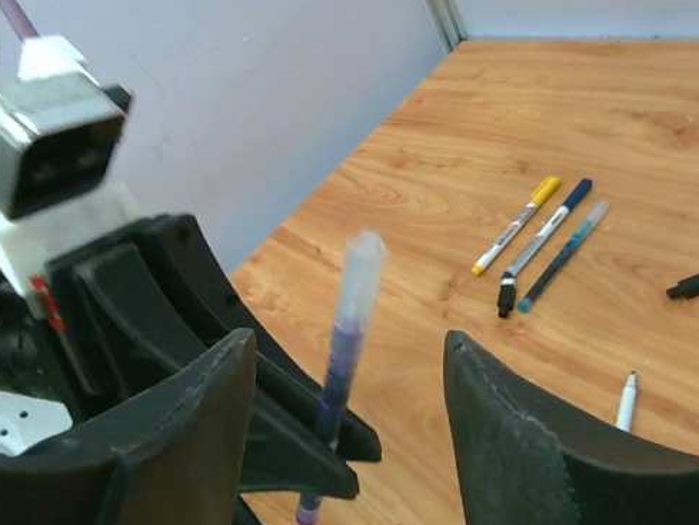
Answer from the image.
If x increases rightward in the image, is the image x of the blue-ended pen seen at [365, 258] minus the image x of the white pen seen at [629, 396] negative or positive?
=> Negative.
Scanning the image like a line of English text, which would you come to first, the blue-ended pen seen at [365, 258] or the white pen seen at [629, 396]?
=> The blue-ended pen.
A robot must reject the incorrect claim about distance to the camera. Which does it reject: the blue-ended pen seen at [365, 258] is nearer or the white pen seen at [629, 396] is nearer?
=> The white pen is nearer.
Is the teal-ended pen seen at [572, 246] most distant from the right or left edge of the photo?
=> Left.
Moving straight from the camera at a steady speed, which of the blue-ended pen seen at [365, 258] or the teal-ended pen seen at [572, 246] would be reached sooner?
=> The blue-ended pen.
